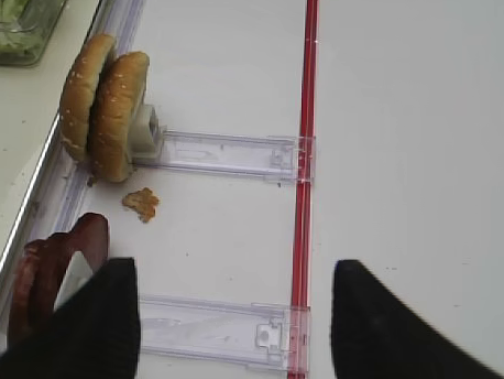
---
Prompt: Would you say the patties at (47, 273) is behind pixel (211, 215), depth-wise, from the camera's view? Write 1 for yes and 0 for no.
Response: 0

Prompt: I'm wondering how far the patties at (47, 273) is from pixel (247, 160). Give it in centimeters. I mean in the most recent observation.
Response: 16.5

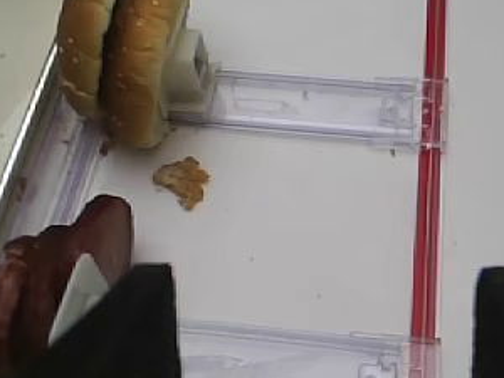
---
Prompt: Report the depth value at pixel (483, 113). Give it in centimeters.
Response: 38.9

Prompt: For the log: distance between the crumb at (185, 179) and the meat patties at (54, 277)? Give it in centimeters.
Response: 9.4

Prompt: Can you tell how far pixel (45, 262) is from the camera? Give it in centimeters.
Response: 31.1

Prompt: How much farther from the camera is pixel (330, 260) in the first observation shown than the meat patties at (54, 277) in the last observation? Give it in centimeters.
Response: 5.1

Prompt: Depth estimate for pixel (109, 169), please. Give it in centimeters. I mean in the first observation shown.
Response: 35.2

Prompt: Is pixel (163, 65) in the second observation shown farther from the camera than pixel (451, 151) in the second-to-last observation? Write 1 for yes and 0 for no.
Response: 0

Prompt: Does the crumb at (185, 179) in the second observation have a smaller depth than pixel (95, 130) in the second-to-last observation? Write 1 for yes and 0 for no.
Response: 0

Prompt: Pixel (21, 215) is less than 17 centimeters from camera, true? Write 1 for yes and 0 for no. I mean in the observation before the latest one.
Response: 0

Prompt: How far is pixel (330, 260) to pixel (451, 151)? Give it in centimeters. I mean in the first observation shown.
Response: 13.1

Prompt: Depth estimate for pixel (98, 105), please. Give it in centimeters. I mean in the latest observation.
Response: 35.4

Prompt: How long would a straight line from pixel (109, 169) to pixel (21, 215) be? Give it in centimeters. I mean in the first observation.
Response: 6.4

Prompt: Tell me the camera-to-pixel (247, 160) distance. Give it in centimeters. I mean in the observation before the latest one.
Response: 40.0

